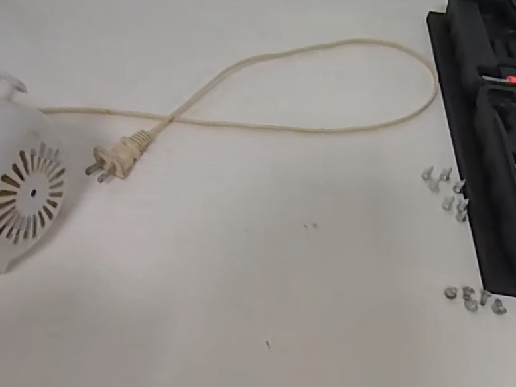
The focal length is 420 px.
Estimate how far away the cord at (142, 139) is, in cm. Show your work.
Endpoints: (96, 147), (438, 82)
Real span ≈ 30.3 cm
Span in the image = √((438 − 96)² + (147 − 82)²) = 348 px
Depth = focal length × real span ÷ span in the image = 420 × 30.3 ÷ 348 = 36.6 cm
